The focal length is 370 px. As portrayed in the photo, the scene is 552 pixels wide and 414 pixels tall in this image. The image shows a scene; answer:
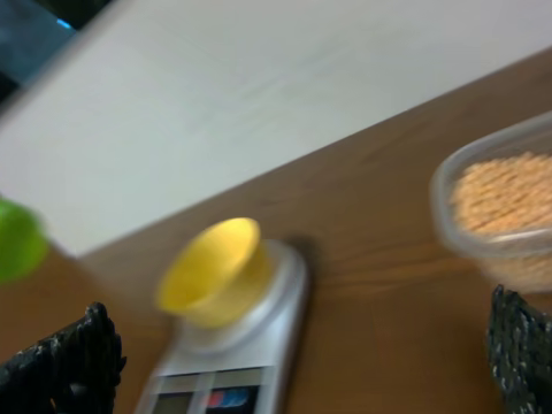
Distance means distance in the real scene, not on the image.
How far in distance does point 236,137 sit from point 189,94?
10.8 centimetres

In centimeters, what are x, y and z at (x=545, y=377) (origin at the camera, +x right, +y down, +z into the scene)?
(4.9, 3.1, 6.5)

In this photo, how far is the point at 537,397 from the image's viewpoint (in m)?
0.068

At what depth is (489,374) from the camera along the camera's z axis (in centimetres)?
22.8

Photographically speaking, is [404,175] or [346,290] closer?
[346,290]

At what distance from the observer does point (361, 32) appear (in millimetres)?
525

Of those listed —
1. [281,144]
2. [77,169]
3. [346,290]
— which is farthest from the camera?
[77,169]

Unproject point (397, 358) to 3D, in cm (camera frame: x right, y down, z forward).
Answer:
(9.1, 11.3, 27.4)

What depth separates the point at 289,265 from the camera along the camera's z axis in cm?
38.0

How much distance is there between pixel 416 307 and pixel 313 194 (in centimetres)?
27.3

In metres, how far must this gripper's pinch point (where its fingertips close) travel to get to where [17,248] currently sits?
0.180

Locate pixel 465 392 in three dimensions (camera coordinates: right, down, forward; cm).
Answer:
(11.9, 11.7, 22.9)

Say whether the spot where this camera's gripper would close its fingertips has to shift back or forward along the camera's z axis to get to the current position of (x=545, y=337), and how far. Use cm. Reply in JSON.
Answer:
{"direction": "back", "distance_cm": 2.6}

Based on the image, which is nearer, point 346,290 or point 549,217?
point 549,217

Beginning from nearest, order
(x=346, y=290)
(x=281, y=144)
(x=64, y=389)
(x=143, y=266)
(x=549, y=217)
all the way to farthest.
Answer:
(x=64, y=389), (x=549, y=217), (x=346, y=290), (x=281, y=144), (x=143, y=266)

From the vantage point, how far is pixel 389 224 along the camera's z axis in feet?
1.292

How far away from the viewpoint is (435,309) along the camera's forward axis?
0.935 feet

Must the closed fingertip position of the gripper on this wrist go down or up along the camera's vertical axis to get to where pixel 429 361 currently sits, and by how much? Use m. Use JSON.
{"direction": "down", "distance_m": 0.075}

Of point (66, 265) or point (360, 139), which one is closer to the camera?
point (360, 139)

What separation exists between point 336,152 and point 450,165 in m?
0.329

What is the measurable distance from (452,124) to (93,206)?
2.600ft

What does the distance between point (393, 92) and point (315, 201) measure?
215 mm

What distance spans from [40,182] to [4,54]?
0.915ft

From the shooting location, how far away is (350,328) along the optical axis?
32.2cm

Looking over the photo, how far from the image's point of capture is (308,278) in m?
0.398

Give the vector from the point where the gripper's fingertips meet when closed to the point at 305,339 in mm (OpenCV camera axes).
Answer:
(23, 87, 246)

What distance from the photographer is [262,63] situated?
58.9cm
